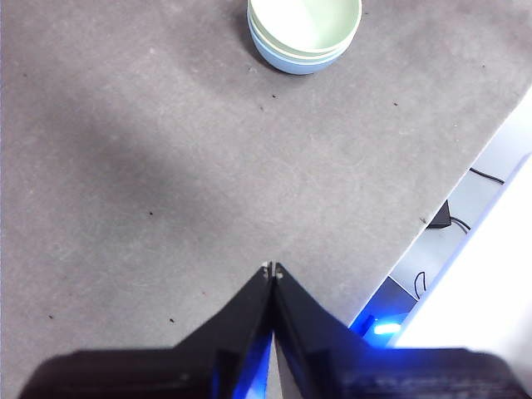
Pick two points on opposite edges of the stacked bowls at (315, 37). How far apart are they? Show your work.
True size: about 12.8 cm
Edges: (251, 37), (353, 37)
Size in the image = 353 - 251 = 102 px
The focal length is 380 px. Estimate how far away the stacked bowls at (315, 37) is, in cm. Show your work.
Depth = focal length * true size / size in the image = 380 * 12.8 / 102 = 47.7 cm
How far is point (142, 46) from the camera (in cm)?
50.3
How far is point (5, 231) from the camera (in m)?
0.418
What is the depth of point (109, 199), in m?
0.440
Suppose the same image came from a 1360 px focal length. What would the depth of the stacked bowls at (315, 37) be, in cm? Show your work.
Depth = focal length * true size / size in the image = 1360 * 12.8 / 102 = 170.7 cm
